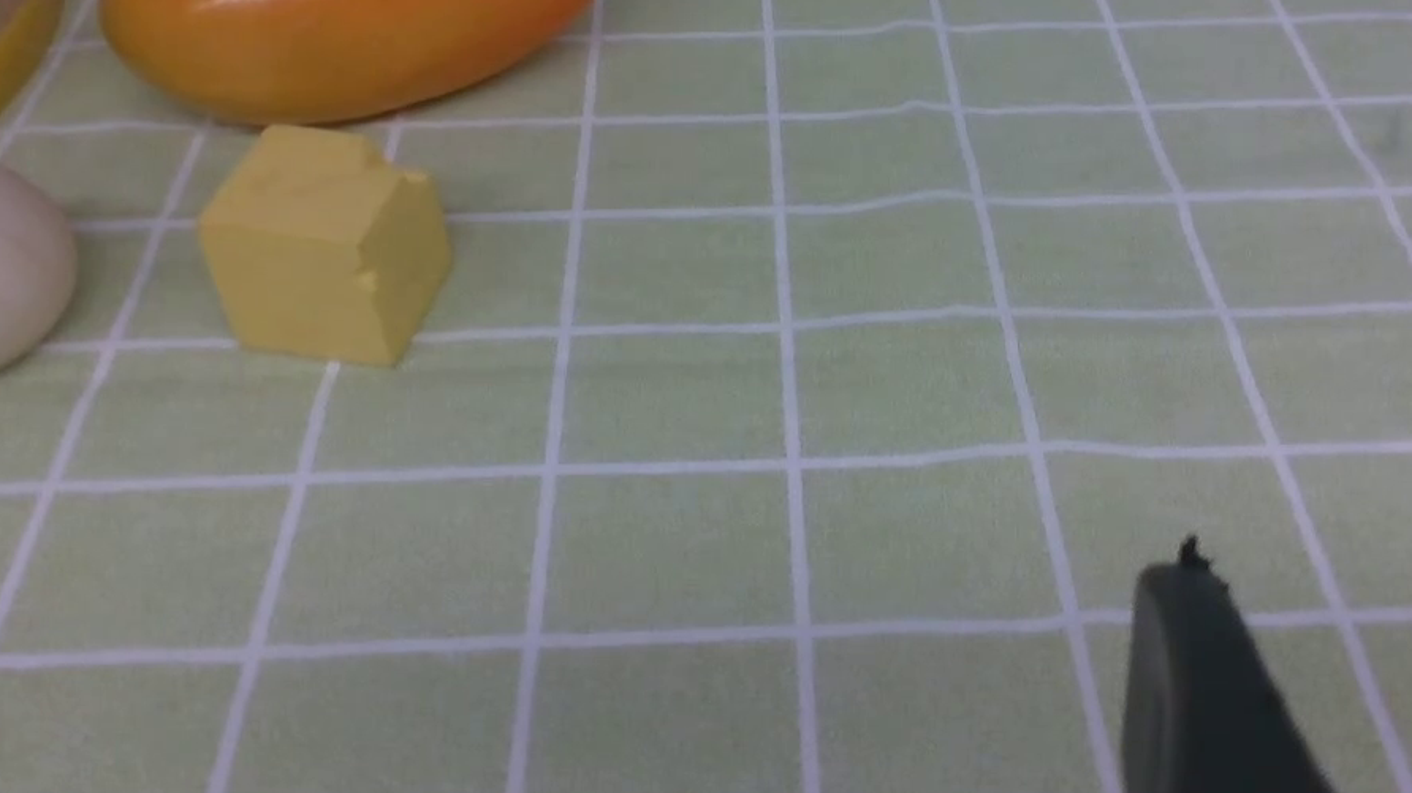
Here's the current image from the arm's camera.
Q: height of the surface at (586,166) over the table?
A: 0.000 m
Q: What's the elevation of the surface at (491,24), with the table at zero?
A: 0.024 m
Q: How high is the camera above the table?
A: 0.219 m
